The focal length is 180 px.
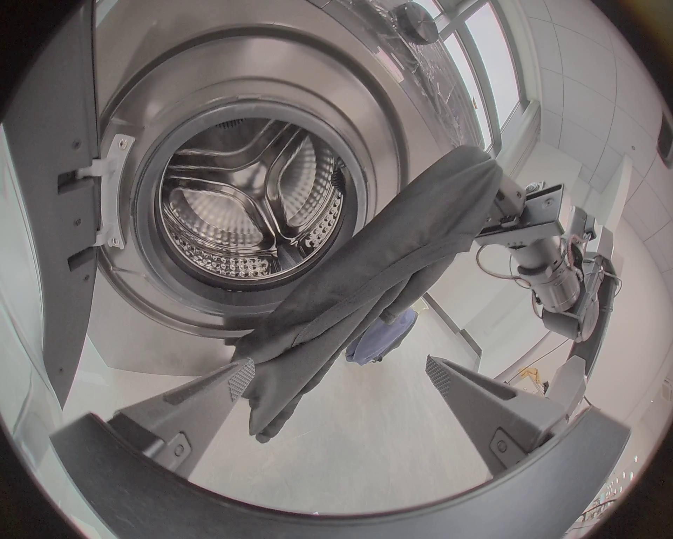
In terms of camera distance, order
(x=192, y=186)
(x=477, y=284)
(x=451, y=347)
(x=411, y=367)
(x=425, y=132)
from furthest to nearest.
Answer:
(x=477, y=284) → (x=451, y=347) → (x=411, y=367) → (x=192, y=186) → (x=425, y=132)

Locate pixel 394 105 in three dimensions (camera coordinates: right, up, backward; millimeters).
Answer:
(69, 195, -164)

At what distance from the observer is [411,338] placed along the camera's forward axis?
1.276 meters

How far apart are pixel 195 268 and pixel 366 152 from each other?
32.6cm

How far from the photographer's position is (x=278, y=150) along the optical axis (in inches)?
15.31

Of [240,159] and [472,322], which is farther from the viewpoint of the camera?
[472,322]

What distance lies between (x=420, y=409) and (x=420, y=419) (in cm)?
5.6

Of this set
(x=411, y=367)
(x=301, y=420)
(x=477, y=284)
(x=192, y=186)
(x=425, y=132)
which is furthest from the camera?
(x=477, y=284)

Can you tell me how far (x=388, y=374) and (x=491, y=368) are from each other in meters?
1.345

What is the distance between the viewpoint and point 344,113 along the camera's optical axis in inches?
6.46

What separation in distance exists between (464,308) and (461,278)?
383 mm

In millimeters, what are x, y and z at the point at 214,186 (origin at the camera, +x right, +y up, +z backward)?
(-306, 209, -381)

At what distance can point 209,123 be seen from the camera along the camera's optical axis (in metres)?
0.114

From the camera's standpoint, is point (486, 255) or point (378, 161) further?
point (486, 255)

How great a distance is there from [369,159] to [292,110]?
0.118 meters

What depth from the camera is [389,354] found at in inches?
38.11

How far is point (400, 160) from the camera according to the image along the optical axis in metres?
0.227

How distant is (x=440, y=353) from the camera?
1.347 meters

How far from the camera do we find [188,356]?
30.2cm

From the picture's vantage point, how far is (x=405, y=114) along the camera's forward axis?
0.177m

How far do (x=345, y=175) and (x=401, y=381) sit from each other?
994 mm

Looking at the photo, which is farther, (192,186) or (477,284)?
(477,284)

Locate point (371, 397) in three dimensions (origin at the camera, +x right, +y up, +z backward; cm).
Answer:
(15.0, -53.8, -66.1)
